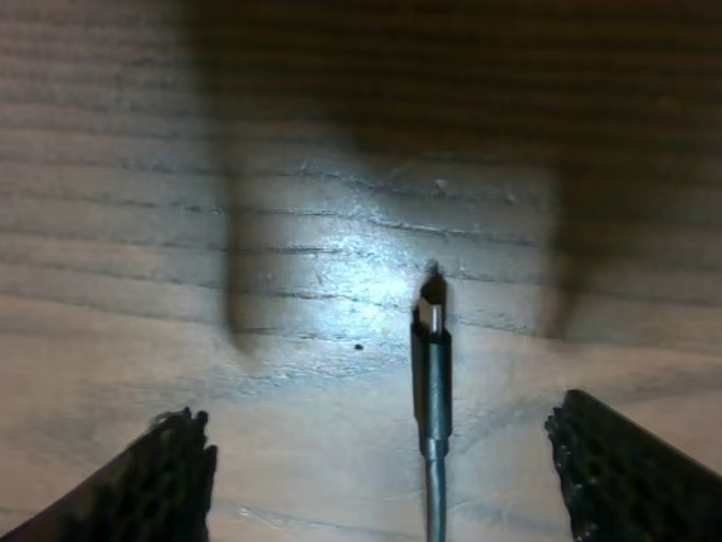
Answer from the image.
> Would you say the surface at (304, 140) is behind the surface at (220, 464), depth-wise, from the camera's view?
no
> Roughly how much farther back than the surface at (339, 190) is the surface at (269, 392) (millimetres)? A rough figure will do. Reply in plain English.
It's 28 millimeters deeper.
> How distant is the surface at (304, 140) from the surface at (158, 166) (millimetres)? A rough figure will do. Reply in plain English.
Just about 28 millimeters.
> Guess how far the surface at (563, 187) is from the lens. (Unit: millimetres) A rough figure will do. Reply in plain English.
87 millimeters or so.
> the depth at the surface at (588, 250) (millimetres)? A rough figure will do. Reply in plain English.
The depth is 93 millimeters.
> What distance is the surface at (158, 166) from the camera at (millimetres)? A rough figure will do. Reply in plain English.
Its depth is about 89 millimeters.
